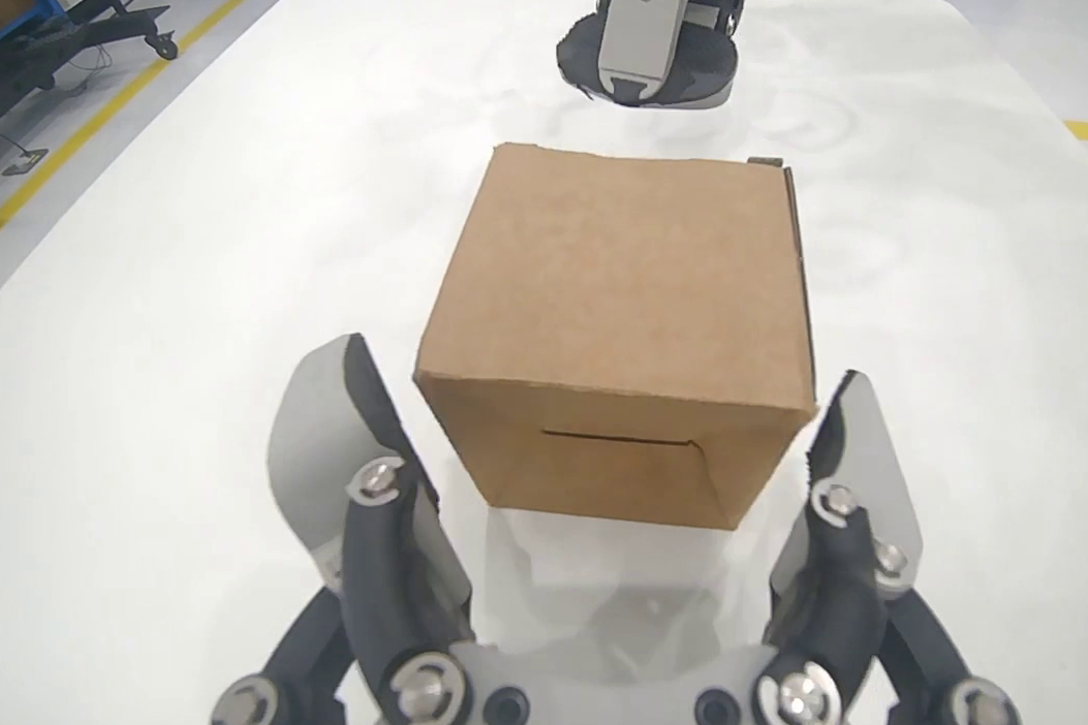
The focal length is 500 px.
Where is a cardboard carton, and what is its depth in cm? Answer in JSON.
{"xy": [624, 297], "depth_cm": 10.6}
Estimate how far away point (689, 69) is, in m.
0.17
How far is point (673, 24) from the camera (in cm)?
14.6
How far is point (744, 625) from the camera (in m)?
0.14
